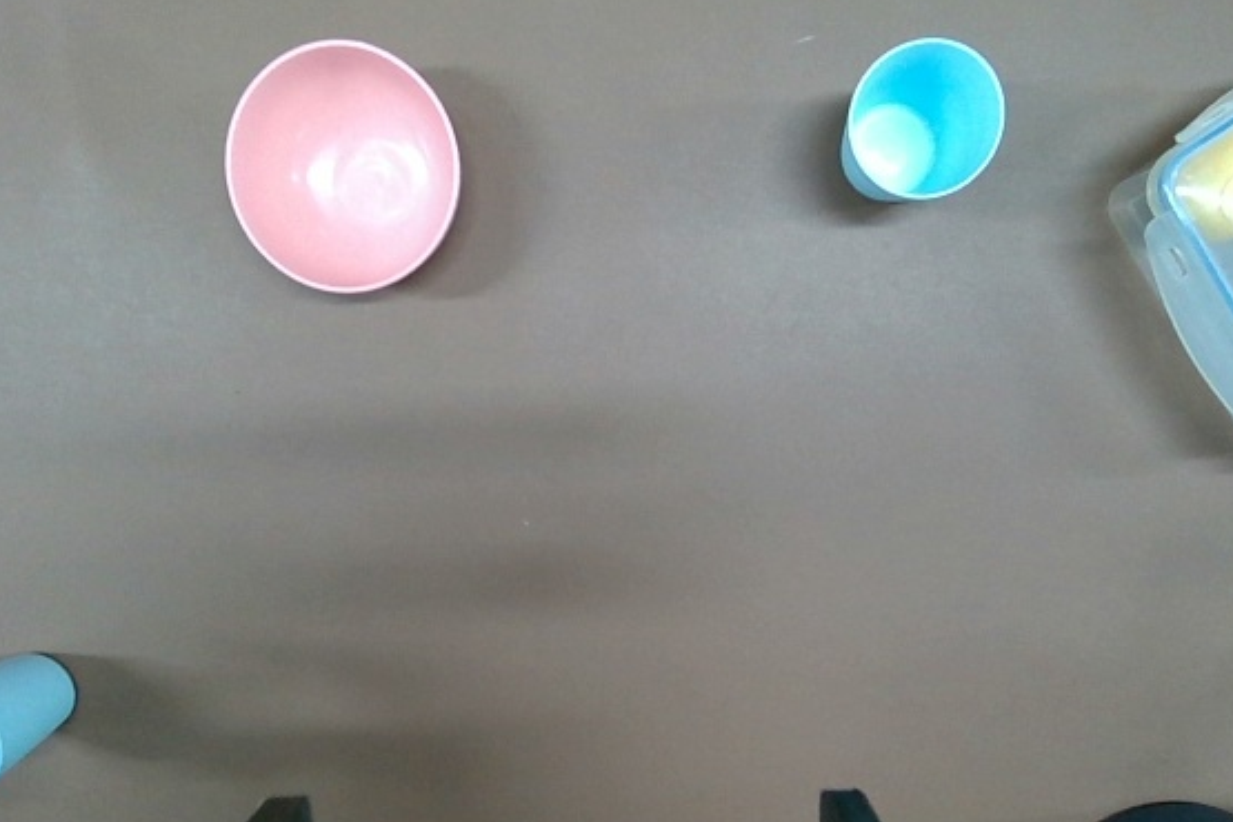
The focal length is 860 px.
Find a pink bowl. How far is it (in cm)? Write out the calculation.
Pixel: (343, 152)
Edge pixels: (255, 80), (430, 254)
Size in the image = sqrt((430 - 255)**2 + (254 - 80)**2) = 247 px
True size ~ 13.2 cm
Distance = focal length * true size / size in the image = 860 * 13.2 / 247 = 46.0 cm
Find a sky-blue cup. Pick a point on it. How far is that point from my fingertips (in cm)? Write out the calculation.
Where the fingertips would meet: at (570, 803), depth ~ 16.4 cm
Sky-blue cup: at (925, 118), depth ~ 48.8 cm
Ahead = object depth - fingertip depth = 48.8 - 16.4 = 32.4 cm
Right of the fingertips ~ 18.1 cm
Down from the fingertips ~ -27.2 cm
Distance = sqrt(ahead**2 + right**2 + down**2) = sqrt(32.4**2 + 18.1**2 + (-27.2)**2) = 46.0 cm
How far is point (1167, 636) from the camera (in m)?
0.55
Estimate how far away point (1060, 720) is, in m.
0.56
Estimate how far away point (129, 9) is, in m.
0.52
